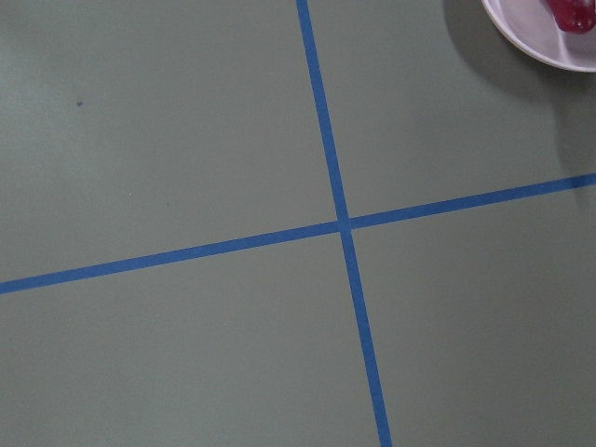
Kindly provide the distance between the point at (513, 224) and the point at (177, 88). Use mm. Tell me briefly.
Somewhere around 329 millimeters.
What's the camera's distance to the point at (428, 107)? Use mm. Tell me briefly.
About 392 millimeters from the camera.
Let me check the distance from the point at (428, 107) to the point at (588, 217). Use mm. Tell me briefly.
Estimated: 171 millimeters.
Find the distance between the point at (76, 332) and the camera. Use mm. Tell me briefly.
Its depth is about 393 millimeters.
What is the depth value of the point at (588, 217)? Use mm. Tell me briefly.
Approximately 382 millimeters.
